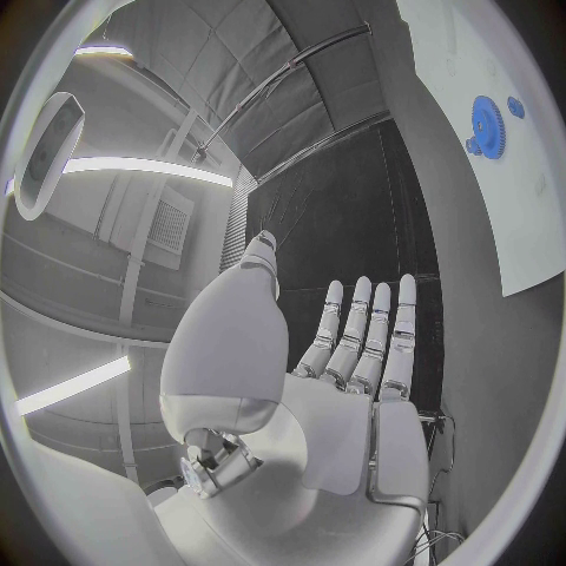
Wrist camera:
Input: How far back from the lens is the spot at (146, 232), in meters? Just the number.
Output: 1.541
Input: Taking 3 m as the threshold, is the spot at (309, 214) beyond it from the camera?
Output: no
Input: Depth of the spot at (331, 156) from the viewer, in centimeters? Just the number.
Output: 92.4
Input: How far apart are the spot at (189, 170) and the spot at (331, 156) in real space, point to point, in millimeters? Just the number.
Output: 1389
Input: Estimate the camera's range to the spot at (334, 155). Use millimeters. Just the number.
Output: 914
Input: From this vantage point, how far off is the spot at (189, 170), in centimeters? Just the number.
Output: 133.2
